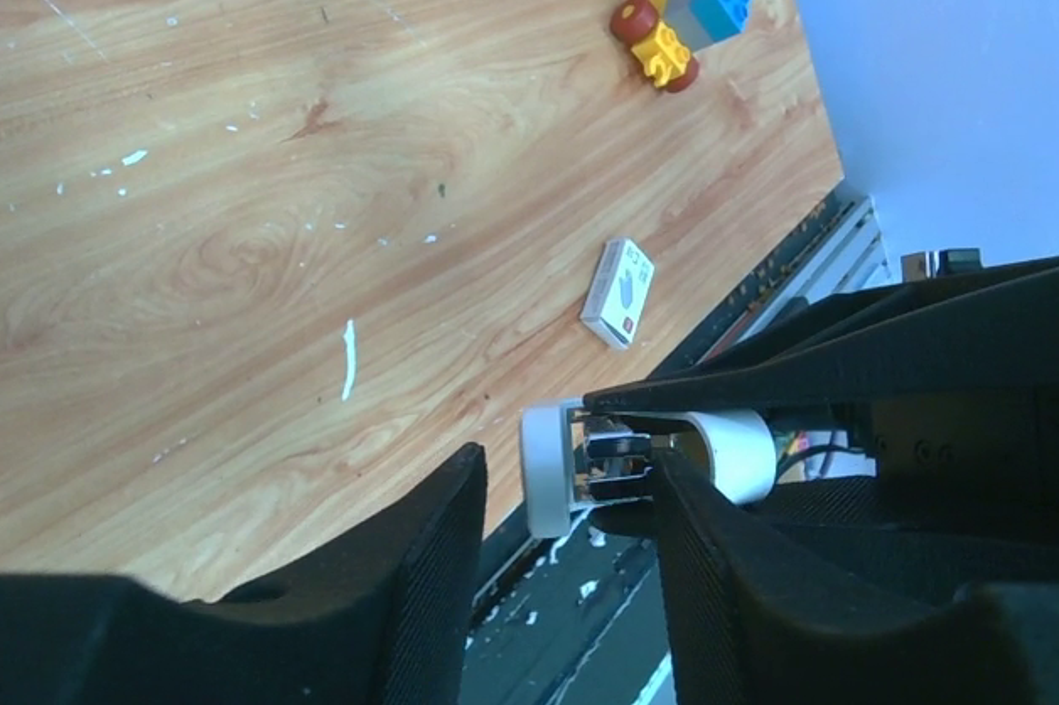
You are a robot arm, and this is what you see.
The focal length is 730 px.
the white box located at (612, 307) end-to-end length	60 mm
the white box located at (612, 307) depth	409 mm
